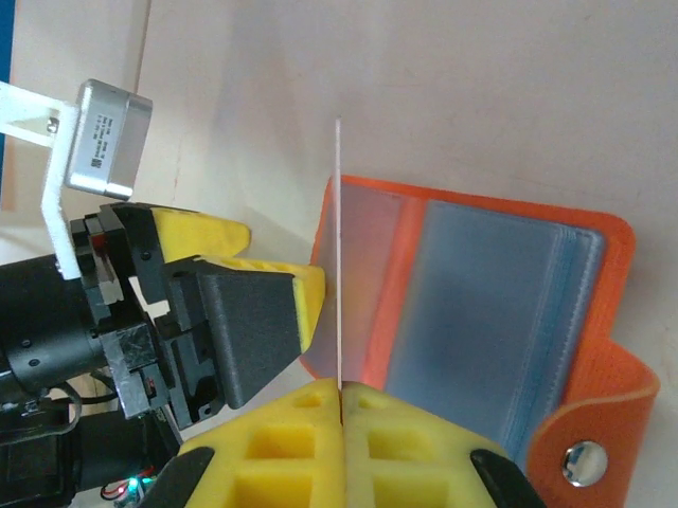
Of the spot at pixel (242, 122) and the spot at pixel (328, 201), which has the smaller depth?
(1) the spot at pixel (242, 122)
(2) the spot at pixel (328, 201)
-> (2)
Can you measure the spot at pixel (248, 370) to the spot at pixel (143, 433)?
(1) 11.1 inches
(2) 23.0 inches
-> (1)
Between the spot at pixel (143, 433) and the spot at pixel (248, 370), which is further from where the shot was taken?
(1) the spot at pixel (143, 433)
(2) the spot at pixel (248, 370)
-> (1)
